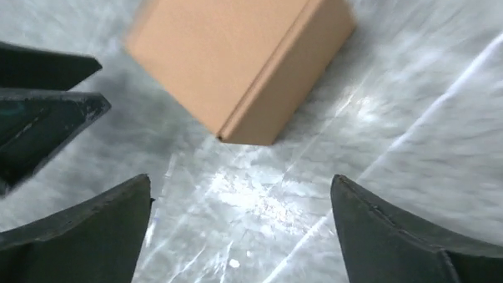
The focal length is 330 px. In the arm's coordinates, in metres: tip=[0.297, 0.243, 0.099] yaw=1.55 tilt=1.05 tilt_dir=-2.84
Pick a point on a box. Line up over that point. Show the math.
Box: pixel (241, 40)
Going straight down, the gripper lands at: (305, 179)
Error right in the picture ≈ -0.013 m
Error up in the picture ≈ 0.077 m
Picture right, in the arm's axes = (cos(yaw), sin(yaw)) = (cos(1.55), sin(1.55)) = (0.021, 1.000)
Picture up, in the arm's axes = (-sin(yaw), cos(yaw)) = (-1.000, 0.021)
Move = error right × picture right + error up × picture up = -0.013 × (0.021, 1.000) + 0.077 × (-1.000, 0.021) = (-0.077, -0.011) m
Target = tip + move = (0.297, 0.243) + (-0.077, -0.011) = (0.220, 0.232) m
Distance to move = √((-0.077)² + (-0.011)²) = 0.078 m
Lined up to begin with (within 0.02 m)? 0.078 ≥ 0.02, so no
